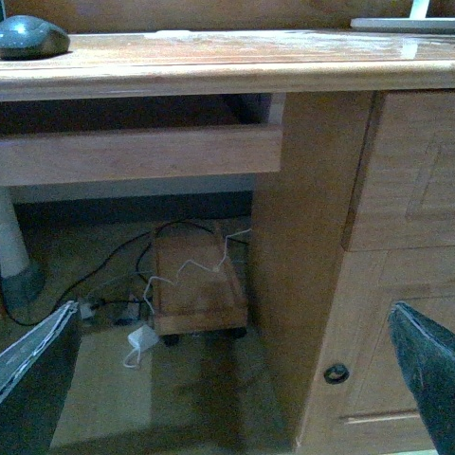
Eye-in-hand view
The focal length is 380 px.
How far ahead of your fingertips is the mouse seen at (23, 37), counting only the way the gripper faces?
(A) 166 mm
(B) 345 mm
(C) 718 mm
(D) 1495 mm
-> B
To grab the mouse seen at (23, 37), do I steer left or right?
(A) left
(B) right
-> A
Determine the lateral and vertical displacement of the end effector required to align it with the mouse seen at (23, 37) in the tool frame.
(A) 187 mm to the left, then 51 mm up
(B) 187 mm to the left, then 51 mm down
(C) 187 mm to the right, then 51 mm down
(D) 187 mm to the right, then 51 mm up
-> A
